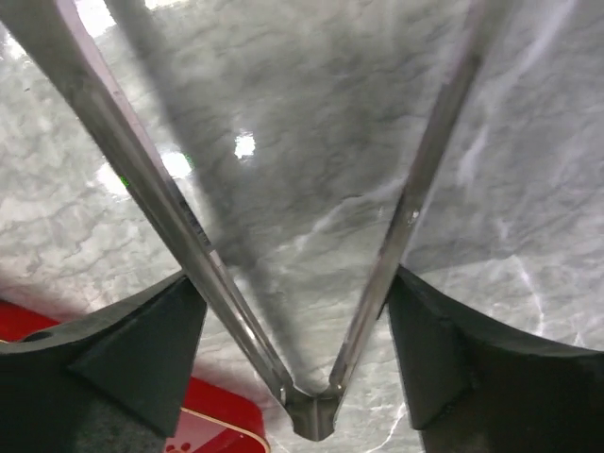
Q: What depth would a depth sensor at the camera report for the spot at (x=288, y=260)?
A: Its depth is about 14.9 cm.
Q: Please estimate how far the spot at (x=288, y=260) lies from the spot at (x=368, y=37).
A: Around 8.5 cm, point to point.
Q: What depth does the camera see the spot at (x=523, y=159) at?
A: Approximately 11.8 cm.
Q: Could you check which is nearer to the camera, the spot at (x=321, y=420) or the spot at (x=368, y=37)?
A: Closer: the spot at (x=368, y=37)
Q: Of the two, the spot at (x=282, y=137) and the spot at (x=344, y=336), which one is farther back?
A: Farther: the spot at (x=344, y=336)
